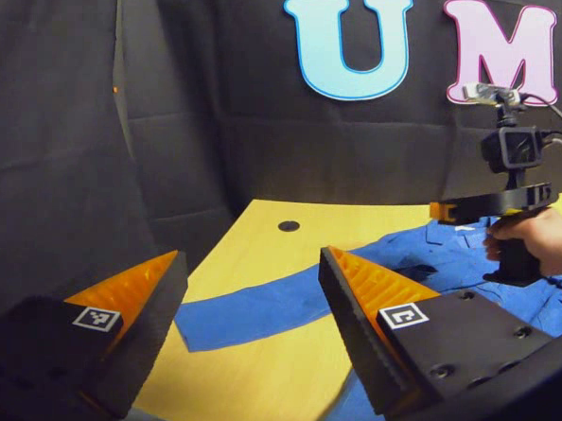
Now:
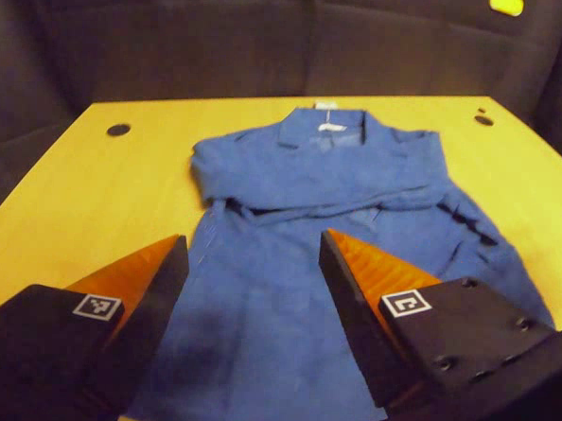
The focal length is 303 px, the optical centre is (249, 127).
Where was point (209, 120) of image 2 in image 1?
[367, 223]
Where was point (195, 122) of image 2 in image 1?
[355, 224]
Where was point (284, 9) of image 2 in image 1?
[434, 131]
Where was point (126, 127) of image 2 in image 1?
[295, 224]
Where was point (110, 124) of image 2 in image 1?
[279, 220]
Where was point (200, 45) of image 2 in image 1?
[364, 159]
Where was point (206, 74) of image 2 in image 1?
[366, 182]
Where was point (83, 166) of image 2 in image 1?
[271, 255]
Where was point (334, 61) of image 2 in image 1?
[466, 173]
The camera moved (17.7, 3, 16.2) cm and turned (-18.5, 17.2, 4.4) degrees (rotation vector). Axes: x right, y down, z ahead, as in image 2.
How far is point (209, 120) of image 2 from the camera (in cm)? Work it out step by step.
Same point in image 1: (367, 223)
Lens distortion: too large to triangulate
Depth ≈ 62.6 cm
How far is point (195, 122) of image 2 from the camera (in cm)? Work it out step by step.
Same point in image 1: (355, 224)
Lens distortion: too large to triangulate
Depth ≈ 61.9 cm
